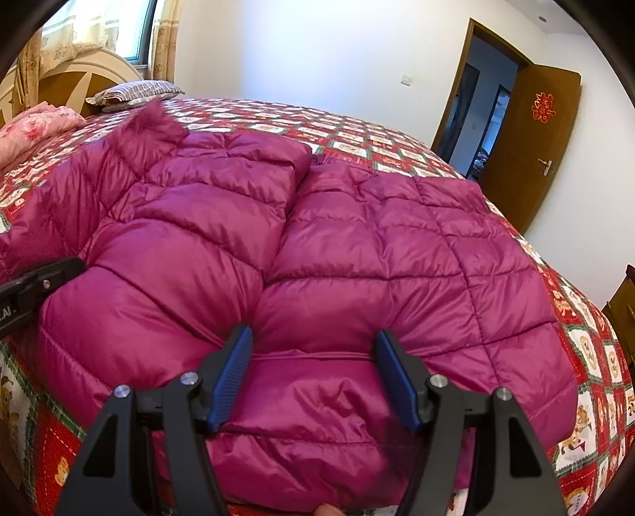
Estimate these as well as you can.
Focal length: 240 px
camera range to pixel (351,114): 1.85 meters
3D dist pixel (218,383) to pixel (458,117): 4.47 meters
pixel (458,117) camera distance: 2.82 meters
